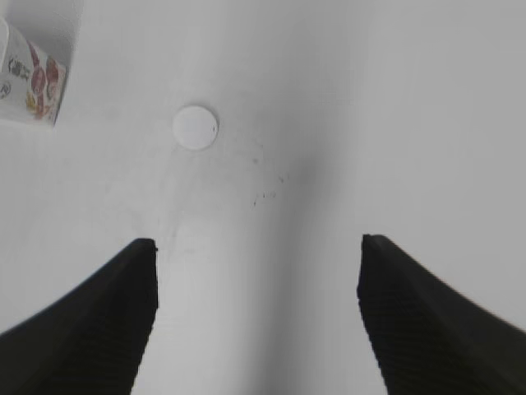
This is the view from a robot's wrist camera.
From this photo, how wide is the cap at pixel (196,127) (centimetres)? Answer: 4.1 cm
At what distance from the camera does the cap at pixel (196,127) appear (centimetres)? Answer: 35.4 cm from the camera.
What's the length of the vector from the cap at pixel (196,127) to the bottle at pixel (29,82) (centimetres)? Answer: approx 12.7 cm
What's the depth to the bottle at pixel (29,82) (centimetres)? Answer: That's 28.0 cm.
